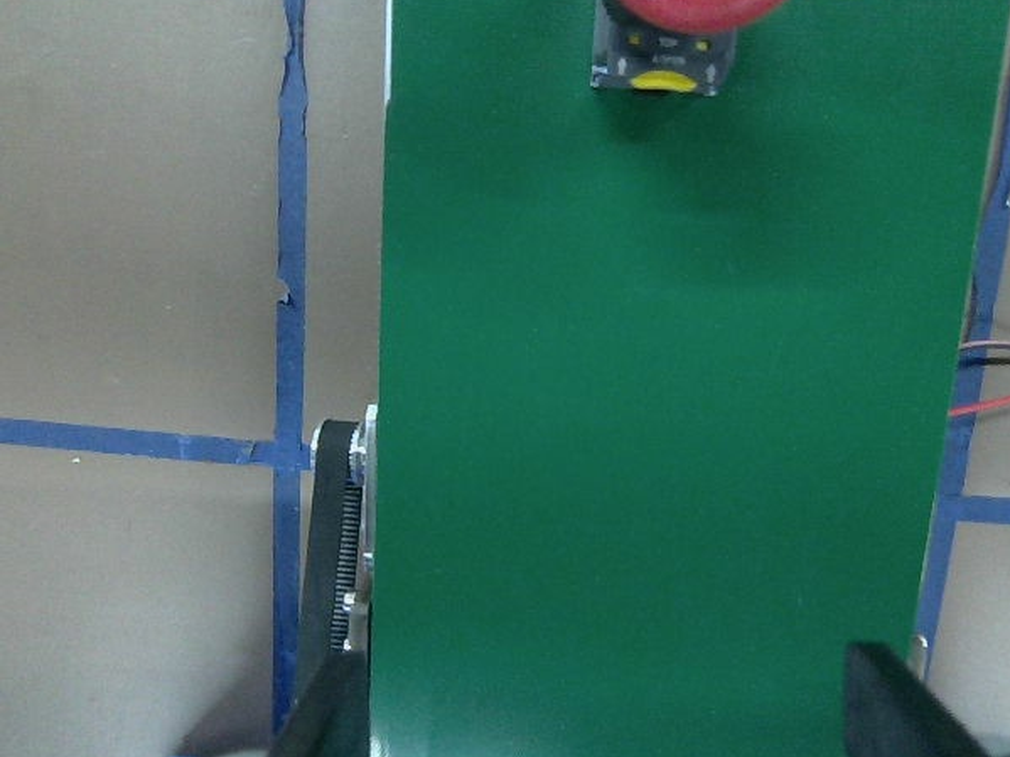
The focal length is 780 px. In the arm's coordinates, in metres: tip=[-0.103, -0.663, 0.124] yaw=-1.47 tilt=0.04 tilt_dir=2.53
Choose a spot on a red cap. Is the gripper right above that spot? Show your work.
Red cap: at (680, 4)
Spot straight below the gripper: (592, 563)
Offset right in the image ≈ 0.016 m
Offset up in the image ≈ 0.127 m
Image right, in the arm's axes = (cos(yaw), sin(yaw)) = (cos(-1.47), sin(-1.47)) = (0.101, -0.995)
Image up, in the arm's axes = (-sin(yaw), cos(yaw)) = (0.995, 0.101)
Move = offset right × image right + offset up × image up = 0.016 × (0.101, -0.995) + 0.127 × (0.995, 0.101) = (0.128, -0.003) m
New position = tip + move = (-0.103, -0.663) + (0.128, -0.003) = (0.025, -0.666) m
Distance to move = √(0.128² + (-0.003)²) = 0.128 m
Lined up (within 0.02 m)? 0.128 ≥ 0.02, so no
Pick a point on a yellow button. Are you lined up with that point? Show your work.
Yellow button: at (653, 80)
Spot straight below the gripper: (592, 563)
Offset right in the image ≈ 0.015 m
Offset up in the image ≈ 0.123 m
Image right, in the arm's axes = (cos(yaw), sin(yaw)) = (cos(-1.47), sin(-1.47)) = (0.101, -0.995)
Image up, in the arm's axes = (-sin(yaw), cos(yaw)) = (0.995, 0.101)
Move = offset right × image right + offset up × image up = 0.015 × (0.101, -0.995) + 0.123 × (0.995, 0.101) = (0.124, -0.003) m
New position = tip + move = (-0.103, -0.663) + (0.124, -0.003) = (0.021, -0.666) m
Distance to move = √(0.124² + (-0.003)²) = 0.124 m
Lined up (within 0.02 m)? 0.124 ≥ 0.02, so no
